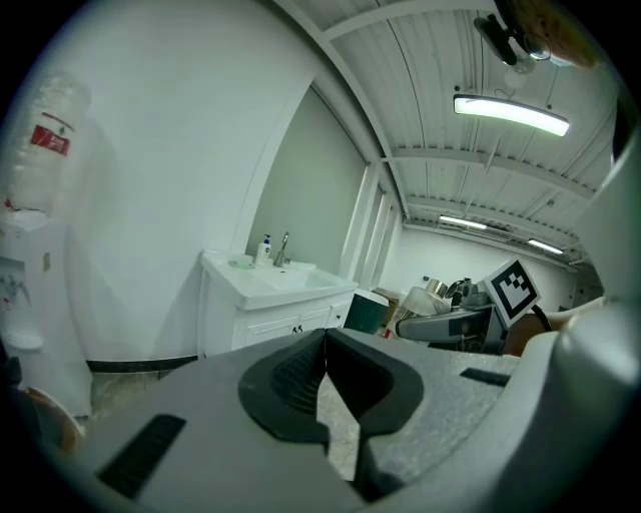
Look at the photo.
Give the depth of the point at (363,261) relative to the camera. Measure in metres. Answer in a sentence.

The point at (363,261) lies at roughly 3.145 m from the camera.

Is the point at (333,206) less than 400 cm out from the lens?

yes

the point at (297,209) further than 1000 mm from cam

yes

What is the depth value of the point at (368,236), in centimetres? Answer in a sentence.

In camera coordinates, the point at (368,236) has a depth of 308.1 cm.

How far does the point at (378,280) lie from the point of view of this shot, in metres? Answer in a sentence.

The point at (378,280) lies at roughly 3.750 m from the camera.

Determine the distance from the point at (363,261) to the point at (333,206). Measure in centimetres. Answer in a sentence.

The segment joining the point at (363,261) and the point at (333,206) has a length of 165.4 cm.

